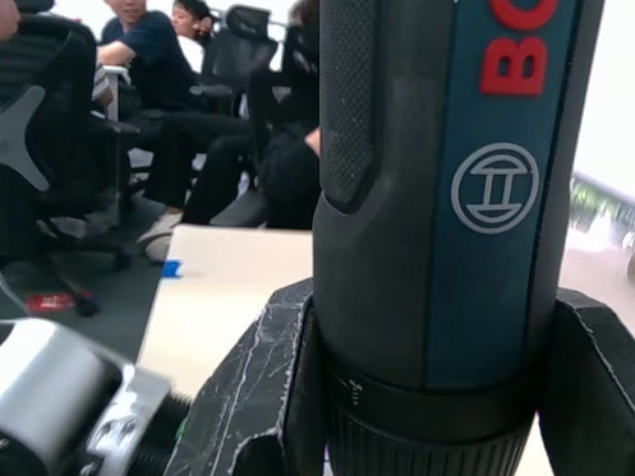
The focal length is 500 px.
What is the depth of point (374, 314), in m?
0.07
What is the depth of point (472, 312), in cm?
6.6
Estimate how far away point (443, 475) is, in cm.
7.8
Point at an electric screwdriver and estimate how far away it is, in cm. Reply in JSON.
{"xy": [458, 38], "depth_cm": 5.6}
